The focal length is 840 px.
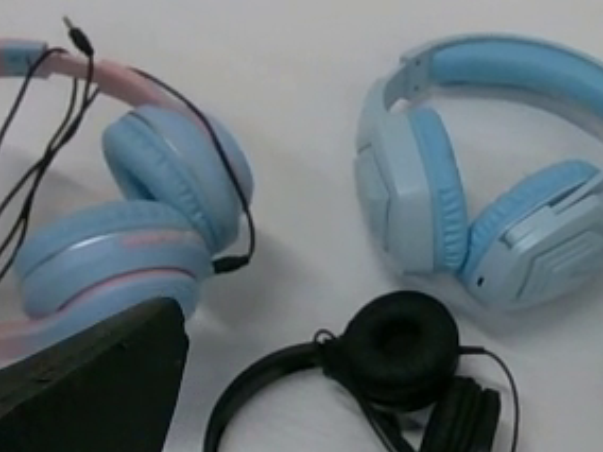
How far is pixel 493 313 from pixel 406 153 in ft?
0.416

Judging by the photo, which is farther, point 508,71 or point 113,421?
point 508,71

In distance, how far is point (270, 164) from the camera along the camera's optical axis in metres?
0.592

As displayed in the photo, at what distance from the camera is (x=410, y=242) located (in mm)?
477

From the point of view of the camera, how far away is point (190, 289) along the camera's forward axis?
432 mm

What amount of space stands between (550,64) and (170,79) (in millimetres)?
276

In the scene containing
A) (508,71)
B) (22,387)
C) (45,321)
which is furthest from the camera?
(508,71)

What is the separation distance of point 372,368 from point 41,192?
0.856 feet

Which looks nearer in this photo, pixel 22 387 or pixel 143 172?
pixel 22 387

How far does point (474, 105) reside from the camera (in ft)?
2.006

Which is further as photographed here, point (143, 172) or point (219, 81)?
point (219, 81)

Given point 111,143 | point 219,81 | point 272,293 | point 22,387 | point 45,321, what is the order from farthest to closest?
point 219,81 > point 272,293 > point 111,143 > point 45,321 > point 22,387

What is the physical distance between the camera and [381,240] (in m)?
0.495

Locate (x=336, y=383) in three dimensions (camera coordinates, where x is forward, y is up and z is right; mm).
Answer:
(510, -95, 22)

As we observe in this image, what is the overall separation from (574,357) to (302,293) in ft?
0.583

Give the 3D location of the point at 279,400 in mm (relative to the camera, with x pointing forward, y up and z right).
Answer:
(506, -103, -12)

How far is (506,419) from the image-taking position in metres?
0.493

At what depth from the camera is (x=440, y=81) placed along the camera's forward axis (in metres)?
0.603

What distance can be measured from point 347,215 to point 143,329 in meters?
0.436

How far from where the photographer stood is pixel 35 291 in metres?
0.420

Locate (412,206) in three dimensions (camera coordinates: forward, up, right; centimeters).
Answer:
(46.7, 1.1, 6.3)

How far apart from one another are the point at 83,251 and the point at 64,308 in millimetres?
29

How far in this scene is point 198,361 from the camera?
522 mm
